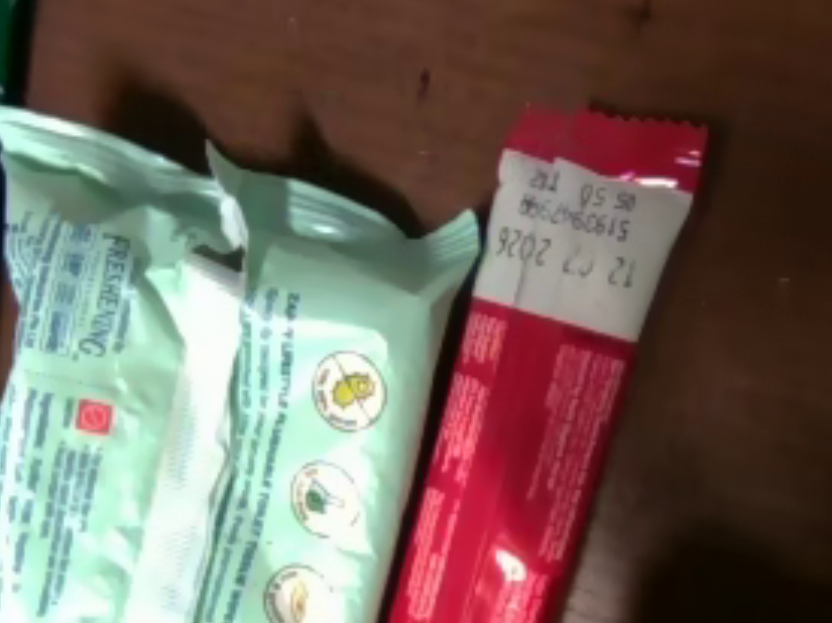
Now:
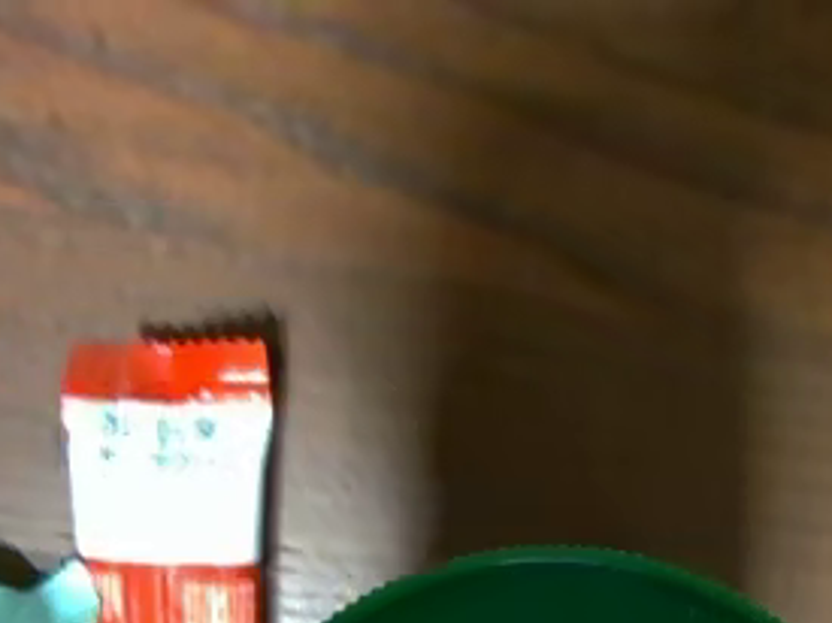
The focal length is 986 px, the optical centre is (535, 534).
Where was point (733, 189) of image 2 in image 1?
out of view
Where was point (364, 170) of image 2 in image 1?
out of view
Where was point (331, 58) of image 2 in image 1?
out of view
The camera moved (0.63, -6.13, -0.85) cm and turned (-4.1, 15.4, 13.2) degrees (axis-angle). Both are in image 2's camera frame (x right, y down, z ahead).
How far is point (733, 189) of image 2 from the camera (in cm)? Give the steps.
Same point in image 1: out of view, so can't triangulate
Depth ≈ 16.2 cm
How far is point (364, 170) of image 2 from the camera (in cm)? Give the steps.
Same point in image 1: out of view, so can't triangulate
Depth ≈ 15.6 cm
